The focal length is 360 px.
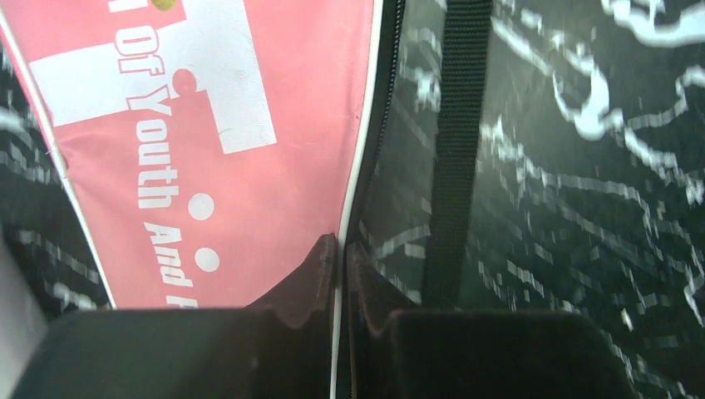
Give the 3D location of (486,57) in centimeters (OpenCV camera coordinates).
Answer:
(5.9, -6.1, 14.9)

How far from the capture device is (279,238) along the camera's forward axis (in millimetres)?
168

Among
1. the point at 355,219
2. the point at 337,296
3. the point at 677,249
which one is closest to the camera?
the point at 337,296

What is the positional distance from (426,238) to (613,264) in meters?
0.09

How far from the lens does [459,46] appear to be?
0.15 metres

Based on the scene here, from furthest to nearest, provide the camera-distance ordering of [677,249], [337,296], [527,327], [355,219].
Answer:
[677,249] → [355,219] → [337,296] → [527,327]

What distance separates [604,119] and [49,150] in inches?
10.04

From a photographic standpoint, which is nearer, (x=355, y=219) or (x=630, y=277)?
(x=355, y=219)

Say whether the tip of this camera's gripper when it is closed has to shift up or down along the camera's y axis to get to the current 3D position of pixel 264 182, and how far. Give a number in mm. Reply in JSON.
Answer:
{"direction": "up", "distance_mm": 27}

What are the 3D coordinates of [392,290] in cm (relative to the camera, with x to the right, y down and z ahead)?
(1.2, 2.2, 9.0)

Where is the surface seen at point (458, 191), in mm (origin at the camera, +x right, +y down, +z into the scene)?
(53, -6, 169)

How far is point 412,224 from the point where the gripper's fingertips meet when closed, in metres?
0.05

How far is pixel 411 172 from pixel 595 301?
0.379 ft

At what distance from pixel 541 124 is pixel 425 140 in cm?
5.0

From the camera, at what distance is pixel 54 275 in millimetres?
215

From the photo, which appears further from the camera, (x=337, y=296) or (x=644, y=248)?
(x=644, y=248)

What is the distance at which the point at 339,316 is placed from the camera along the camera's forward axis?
12.5 centimetres

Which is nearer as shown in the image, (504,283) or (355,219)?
(355,219)

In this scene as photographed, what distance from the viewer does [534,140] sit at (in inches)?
6.21

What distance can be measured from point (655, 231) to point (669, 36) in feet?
0.28

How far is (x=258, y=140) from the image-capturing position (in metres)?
0.15

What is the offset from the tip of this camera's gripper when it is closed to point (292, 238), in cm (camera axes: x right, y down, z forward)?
(-2.3, -0.1, 1.7)

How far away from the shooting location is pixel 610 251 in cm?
17.1

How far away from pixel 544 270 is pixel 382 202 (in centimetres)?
8.8

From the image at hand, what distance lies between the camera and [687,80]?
143mm

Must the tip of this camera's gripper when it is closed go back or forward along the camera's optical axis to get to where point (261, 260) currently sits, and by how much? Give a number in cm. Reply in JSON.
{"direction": "forward", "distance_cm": 2.4}

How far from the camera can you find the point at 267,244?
0.17m
